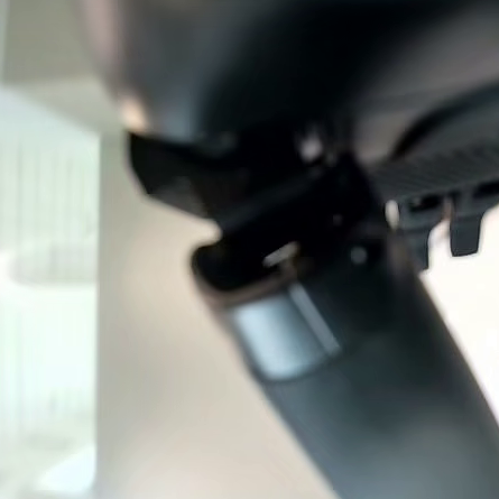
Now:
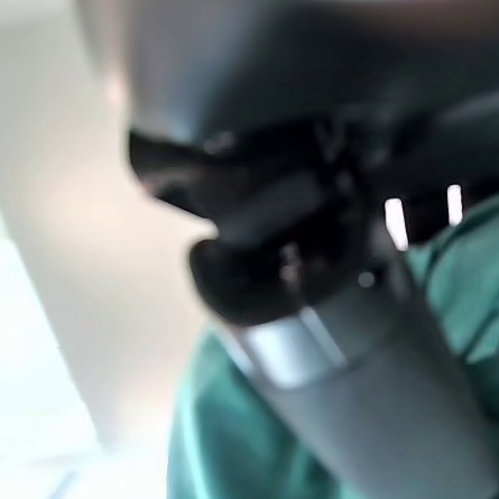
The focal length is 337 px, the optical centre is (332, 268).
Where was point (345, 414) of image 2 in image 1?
moved
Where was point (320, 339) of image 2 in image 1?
moved
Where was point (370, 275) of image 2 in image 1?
moved
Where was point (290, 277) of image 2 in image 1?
moved
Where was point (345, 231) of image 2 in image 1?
moved
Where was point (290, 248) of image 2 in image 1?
moved
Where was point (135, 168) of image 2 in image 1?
on the gripper
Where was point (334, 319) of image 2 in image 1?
moved
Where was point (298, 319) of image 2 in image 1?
moved
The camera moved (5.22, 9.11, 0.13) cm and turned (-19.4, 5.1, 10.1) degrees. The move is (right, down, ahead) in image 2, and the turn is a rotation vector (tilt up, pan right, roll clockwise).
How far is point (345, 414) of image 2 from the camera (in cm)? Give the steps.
Match in image 1: it moved, so can't triangulate
Estimated depth ≈ 7.3 cm
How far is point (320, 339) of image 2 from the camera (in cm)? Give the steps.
Match in image 1: it moved, so can't triangulate
Estimated depth ≈ 6.7 cm
